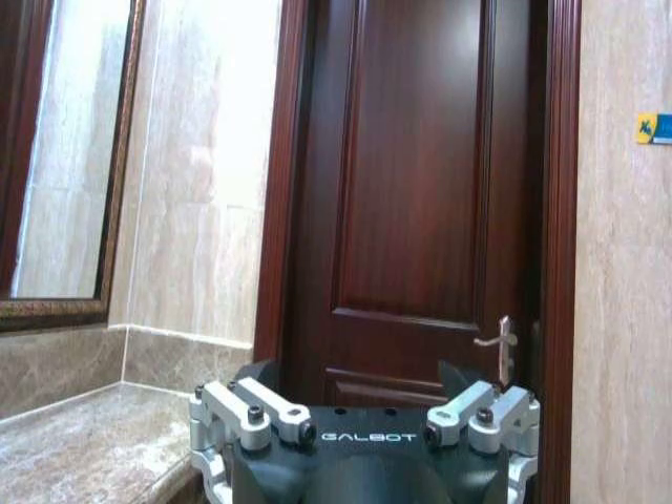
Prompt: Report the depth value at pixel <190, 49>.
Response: roughly 106 cm

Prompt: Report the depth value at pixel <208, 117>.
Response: roughly 103 cm

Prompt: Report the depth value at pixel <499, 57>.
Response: roughly 106 cm

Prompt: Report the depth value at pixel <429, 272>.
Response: roughly 102 cm

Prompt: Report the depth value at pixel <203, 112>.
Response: roughly 104 cm

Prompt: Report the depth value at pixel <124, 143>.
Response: roughly 92 cm

